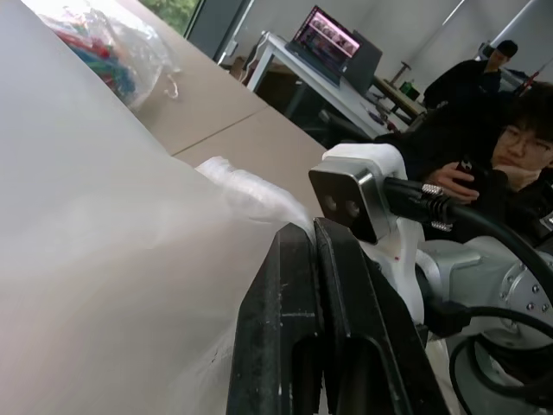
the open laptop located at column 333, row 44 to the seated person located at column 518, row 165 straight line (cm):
99.2
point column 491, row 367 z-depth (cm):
23.0
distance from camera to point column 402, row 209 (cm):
13.7
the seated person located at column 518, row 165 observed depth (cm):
90.7
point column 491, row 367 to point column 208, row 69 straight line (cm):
57.7
